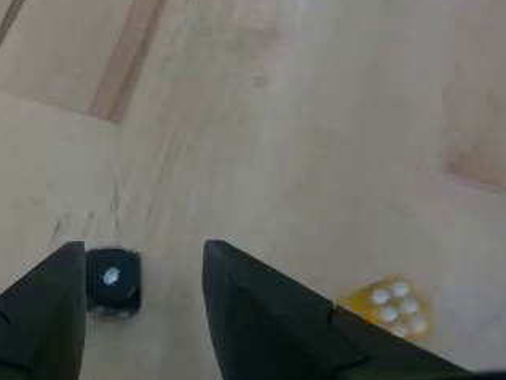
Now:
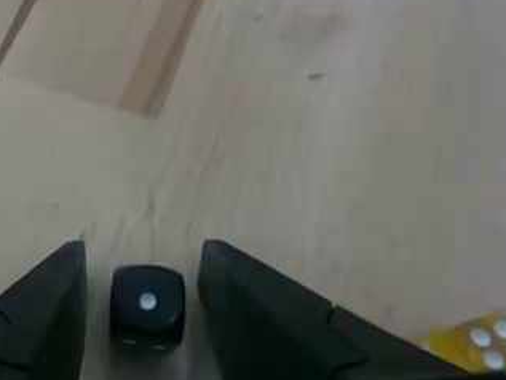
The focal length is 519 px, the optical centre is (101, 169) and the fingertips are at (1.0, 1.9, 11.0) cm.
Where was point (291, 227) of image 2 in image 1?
[236, 212]
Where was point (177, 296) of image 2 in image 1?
[135, 272]
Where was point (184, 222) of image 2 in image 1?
[145, 211]
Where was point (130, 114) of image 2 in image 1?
[97, 120]
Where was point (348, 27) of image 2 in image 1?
[288, 37]
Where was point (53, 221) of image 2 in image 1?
[34, 215]
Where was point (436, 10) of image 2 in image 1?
[363, 19]
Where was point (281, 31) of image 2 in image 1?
[229, 42]
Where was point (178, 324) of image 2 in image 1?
[135, 296]
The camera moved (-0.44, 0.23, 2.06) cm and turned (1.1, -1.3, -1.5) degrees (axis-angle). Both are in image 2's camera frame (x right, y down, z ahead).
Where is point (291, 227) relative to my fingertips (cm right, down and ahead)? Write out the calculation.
In image 1: (236, 212)
Lens distortion: small
Without the rotation = (236, 212) rotated by (-1.1, 1.3, 1.5) degrees = (248, 226)
Disparity in x = 248 - 291 = -43 px
Pixels from centre = 248 - 101 = 147 px
Depth = (focal length * move right - pixels from centre * move ahead) / disparity = (519 * (-0.44) - 147 * 2.06) / (-43) = (-228.36 - 302.82) / (-43) = -531.18 / (-43) = 12.4 cm
Right of the camera = (x - centre x) * depth / focal length = (291 - 101) * 12.4 / 519 = 4.5 cm
Down from the camera = (y - centre y) * depth / focal length = (227 - 169) * 12.4 / 519 = 1.4 cm
From the fingertips = (right, down, depth) - fingertips = (4.5, 1.4, 12.4) - (1.0, 1.9, 11.0) = (3.5, -0.5, 1.4) cm
Would closing now pinch that exact spot? maybe
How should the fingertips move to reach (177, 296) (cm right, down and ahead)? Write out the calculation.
In image 1: (135, 272)
Lens distortion: small
Without the rotation = (135, 272) rotated by (-1.1, 1.3, 1.5) degrees = (144, 284)
Disparity in x = 144 - 177 = -33 px
Pixels from centre = 144 - 101 = 43 px
Depth = (focal length * move right - pixels from centre * move ahead) / disparity = (519 * (-0.44) - 43 * 2.06) / (-33) = (-228.36 - 88.58) / (-33) = -316.94 / (-33) = 9.6 cm
Right of the camera = (x - centre x) * depth / focal length = (177 - 101) * 9.6 / 519 = 1.4 cm
Down from the camera = (y - centre y) * depth / focal length = (296 - 169) * 9.6 / 519 = 2.3 cm
From the fingertips = (right, down, depth) - fingertips = (1.4, 2.3, 9.6) - (1.0, 1.9, 11.0) = (0.4, 0.4, -1.4) cm
Would closing now pinch that exact spot? yes
